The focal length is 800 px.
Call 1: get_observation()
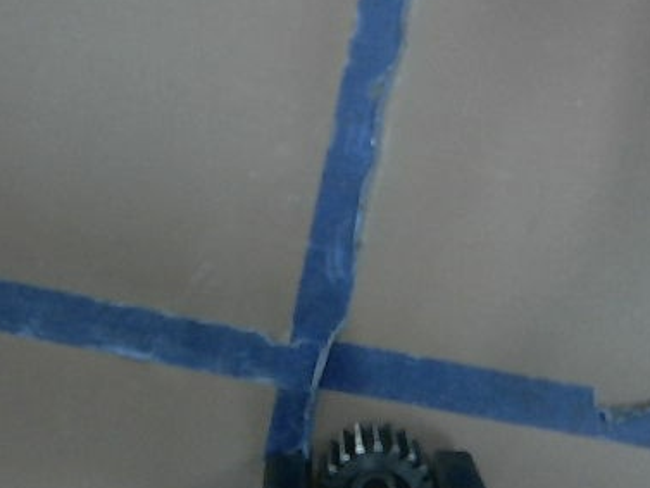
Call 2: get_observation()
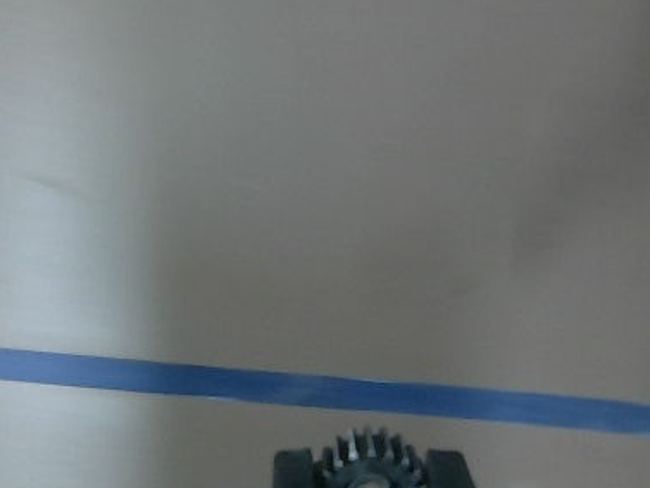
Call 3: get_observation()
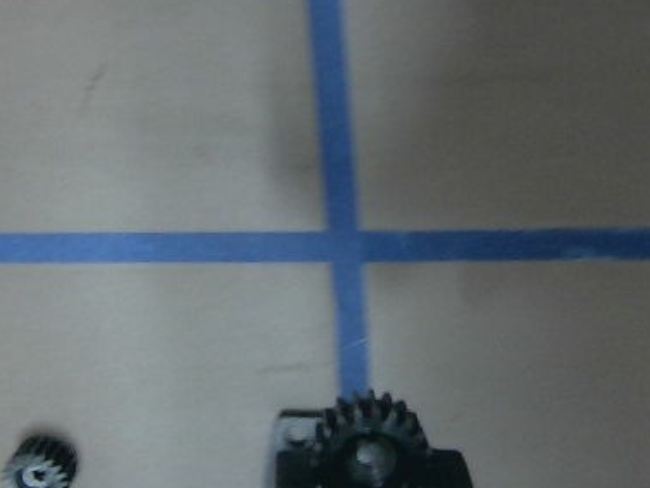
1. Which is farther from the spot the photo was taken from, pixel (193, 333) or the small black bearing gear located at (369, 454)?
Pixel (193, 333).
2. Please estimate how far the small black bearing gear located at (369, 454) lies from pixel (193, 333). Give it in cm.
9.7 cm.
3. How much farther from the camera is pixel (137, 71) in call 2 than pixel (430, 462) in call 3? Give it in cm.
6.4 cm.
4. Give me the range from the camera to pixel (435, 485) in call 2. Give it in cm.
14.0 cm.
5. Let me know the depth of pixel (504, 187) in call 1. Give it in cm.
14.6 cm.
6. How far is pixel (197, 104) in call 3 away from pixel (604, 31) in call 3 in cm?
11.2 cm.
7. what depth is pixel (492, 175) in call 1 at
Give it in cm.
14.6 cm.
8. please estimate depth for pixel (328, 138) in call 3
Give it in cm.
22.6 cm.
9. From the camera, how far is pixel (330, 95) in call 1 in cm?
14.2 cm.
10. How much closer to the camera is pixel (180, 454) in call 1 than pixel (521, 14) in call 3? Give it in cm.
5.7 cm.
